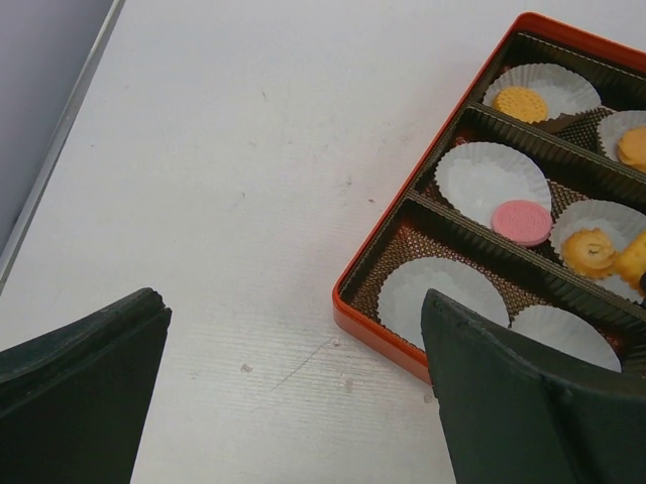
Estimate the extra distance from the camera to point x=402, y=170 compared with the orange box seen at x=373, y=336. 9.8 cm
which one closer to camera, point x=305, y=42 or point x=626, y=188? Point x=626, y=188
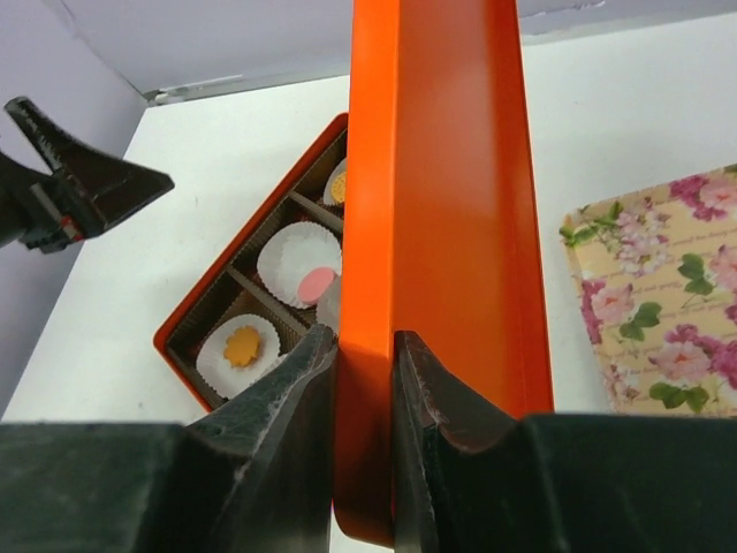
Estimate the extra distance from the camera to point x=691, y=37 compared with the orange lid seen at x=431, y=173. 31.2 cm
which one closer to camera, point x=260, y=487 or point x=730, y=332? Point x=260, y=487
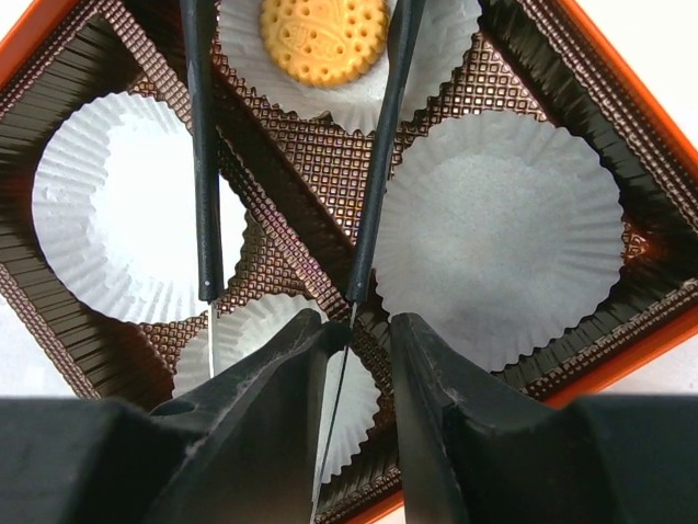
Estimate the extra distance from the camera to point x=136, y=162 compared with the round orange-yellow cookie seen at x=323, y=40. 4.4 cm
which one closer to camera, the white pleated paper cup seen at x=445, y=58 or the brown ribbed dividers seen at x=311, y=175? The white pleated paper cup
